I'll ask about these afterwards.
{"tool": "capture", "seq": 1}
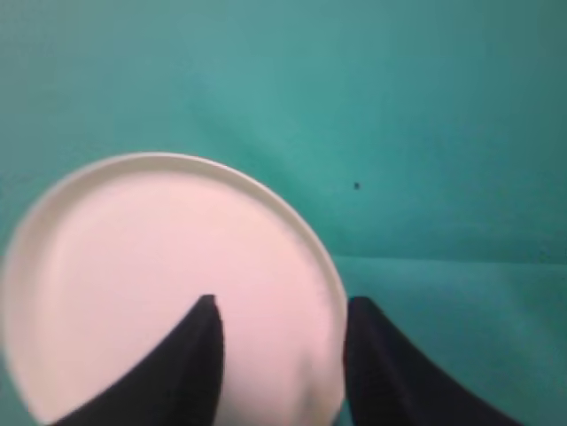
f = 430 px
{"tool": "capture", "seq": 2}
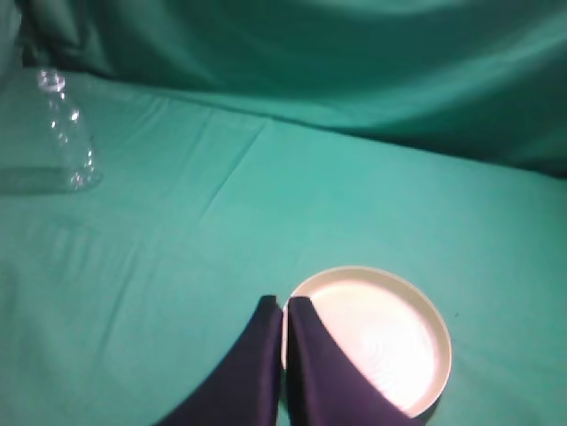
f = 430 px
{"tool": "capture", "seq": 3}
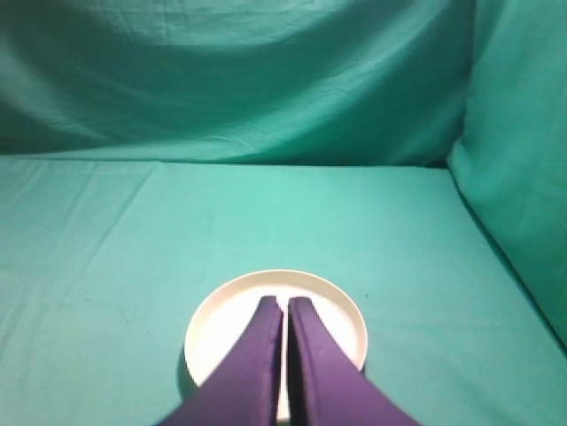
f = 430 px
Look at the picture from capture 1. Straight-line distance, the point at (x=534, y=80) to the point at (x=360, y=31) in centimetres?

11 centimetres

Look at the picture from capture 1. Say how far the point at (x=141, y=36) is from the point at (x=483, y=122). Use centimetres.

22 centimetres

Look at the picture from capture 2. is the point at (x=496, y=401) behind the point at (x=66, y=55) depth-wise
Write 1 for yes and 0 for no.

0

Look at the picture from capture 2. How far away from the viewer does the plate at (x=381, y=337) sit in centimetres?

50 centimetres

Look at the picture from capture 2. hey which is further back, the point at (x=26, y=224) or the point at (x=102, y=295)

the point at (x=26, y=224)

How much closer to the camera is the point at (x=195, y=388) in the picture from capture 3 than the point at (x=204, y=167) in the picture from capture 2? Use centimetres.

33 centimetres

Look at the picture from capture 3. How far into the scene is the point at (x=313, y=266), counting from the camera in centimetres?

56 centimetres

